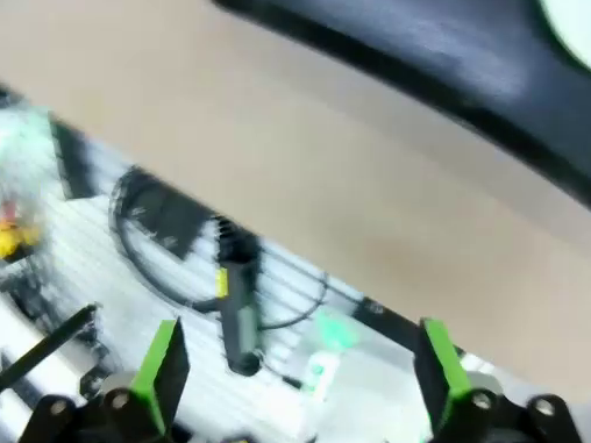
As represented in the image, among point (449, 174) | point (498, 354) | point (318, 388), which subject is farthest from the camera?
point (318, 388)

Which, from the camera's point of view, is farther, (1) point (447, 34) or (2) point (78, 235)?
(2) point (78, 235)

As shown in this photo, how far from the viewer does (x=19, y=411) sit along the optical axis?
841 millimetres

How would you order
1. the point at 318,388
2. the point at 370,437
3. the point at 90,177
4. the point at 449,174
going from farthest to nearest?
the point at 90,177, the point at 318,388, the point at 370,437, the point at 449,174

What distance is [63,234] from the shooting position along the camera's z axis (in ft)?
2.164

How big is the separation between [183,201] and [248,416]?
386mm

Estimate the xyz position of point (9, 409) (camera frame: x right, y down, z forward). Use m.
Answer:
(-0.763, 0.512, 0.868)

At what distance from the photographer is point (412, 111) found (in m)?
0.293

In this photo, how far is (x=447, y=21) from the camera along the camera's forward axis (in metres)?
0.261

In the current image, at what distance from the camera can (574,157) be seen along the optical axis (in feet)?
0.857

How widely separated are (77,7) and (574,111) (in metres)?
0.450

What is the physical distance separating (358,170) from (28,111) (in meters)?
0.579

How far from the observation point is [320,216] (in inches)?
13.51

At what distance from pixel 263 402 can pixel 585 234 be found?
21.20 inches

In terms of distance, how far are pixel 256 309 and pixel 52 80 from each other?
38.7 centimetres

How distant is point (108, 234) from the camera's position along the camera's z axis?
621 mm

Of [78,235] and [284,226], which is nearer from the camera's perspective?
[284,226]

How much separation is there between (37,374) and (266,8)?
860 millimetres

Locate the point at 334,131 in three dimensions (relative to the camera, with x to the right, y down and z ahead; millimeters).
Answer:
(30, -68, 316)

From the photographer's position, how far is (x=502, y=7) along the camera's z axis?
24.5 cm

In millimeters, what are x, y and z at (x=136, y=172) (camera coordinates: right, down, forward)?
(-219, -67, 552)

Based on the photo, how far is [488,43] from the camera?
25.7 centimetres

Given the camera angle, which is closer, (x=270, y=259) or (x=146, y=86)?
(x=146, y=86)
